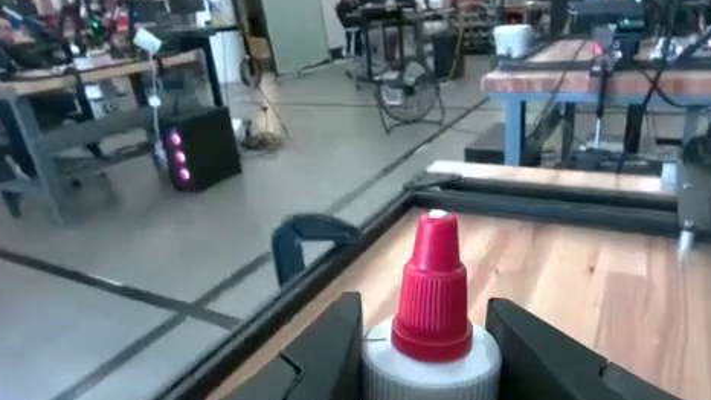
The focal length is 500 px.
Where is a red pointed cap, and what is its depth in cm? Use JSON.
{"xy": [432, 327], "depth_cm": 8.6}
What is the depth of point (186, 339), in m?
1.835
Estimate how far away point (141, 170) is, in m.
3.783
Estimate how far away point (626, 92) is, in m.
1.344
